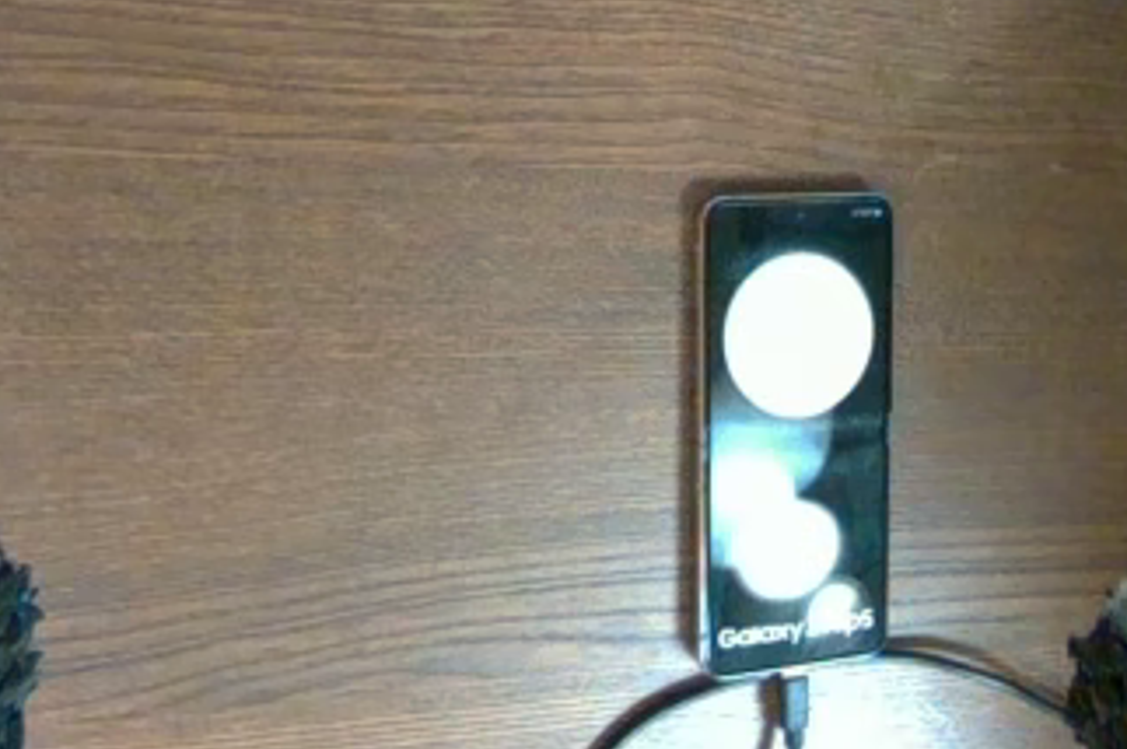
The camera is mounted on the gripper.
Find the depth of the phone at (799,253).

15.1 inches

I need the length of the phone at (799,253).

6.3 inches

